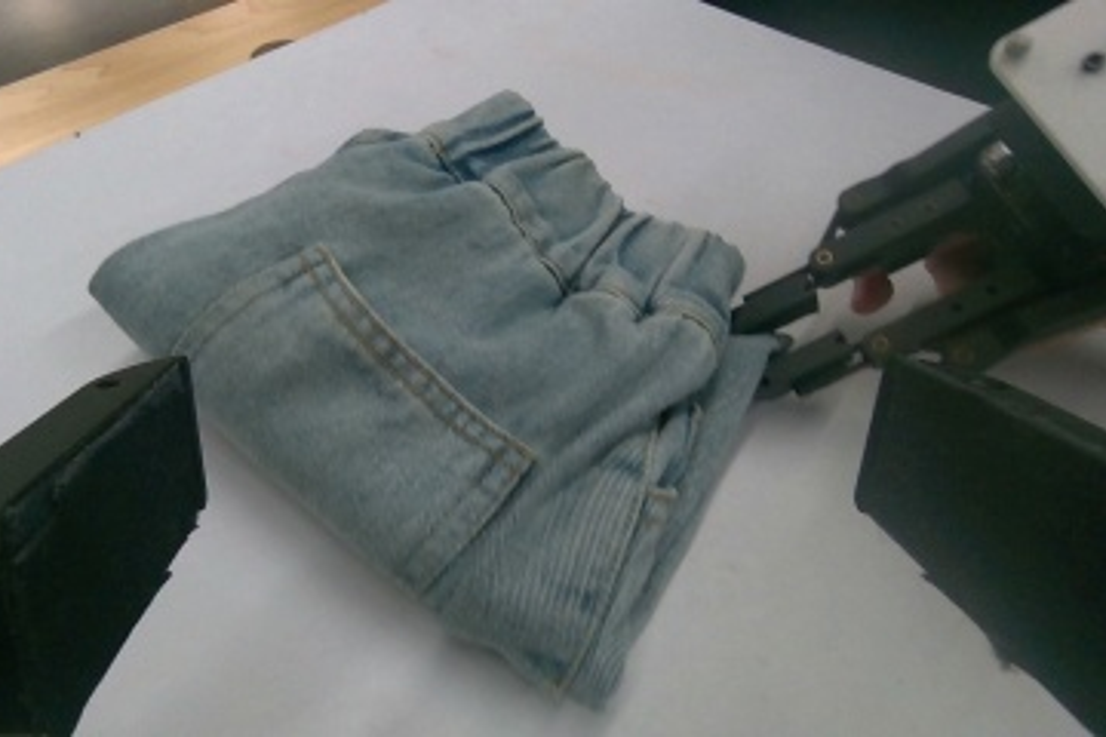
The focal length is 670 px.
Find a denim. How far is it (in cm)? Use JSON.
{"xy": [477, 376], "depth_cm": 19.3}
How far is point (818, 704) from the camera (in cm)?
18.8
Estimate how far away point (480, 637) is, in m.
0.174
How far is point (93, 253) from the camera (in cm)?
27.4
